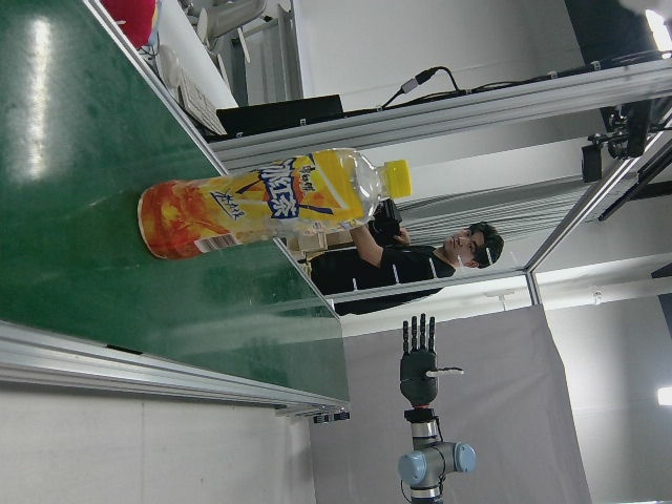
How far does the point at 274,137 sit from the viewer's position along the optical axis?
0.809m

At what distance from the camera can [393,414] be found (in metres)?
1.792

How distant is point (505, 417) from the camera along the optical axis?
1721mm

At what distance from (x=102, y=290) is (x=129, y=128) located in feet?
0.487

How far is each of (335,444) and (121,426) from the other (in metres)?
1.258

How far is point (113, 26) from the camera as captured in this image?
1.338ft

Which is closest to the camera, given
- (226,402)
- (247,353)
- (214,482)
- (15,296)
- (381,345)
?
(15,296)

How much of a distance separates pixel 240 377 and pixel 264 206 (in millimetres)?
287

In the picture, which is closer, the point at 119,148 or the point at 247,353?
the point at 119,148

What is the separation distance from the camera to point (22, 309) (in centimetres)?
26.0

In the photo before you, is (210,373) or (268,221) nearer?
(268,221)

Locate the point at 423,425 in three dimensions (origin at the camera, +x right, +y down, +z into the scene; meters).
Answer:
(0.249, 0.504, 1.403)

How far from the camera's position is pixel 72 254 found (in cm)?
30.7

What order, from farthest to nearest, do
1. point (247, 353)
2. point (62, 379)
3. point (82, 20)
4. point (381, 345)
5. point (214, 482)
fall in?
point (381, 345), point (214, 482), point (247, 353), point (82, 20), point (62, 379)

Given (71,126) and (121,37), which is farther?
(121,37)

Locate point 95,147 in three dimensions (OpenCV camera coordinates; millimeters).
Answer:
(-176, -76, 350)

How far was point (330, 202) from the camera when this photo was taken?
1.230 feet

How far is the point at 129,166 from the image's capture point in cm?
39.4

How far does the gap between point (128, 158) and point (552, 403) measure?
5.646ft

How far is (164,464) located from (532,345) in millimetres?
1417

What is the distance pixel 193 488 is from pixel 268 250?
17.34 inches

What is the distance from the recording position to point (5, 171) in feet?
0.859

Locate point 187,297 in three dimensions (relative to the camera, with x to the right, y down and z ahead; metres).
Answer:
(-0.144, 0.044, 0.465)
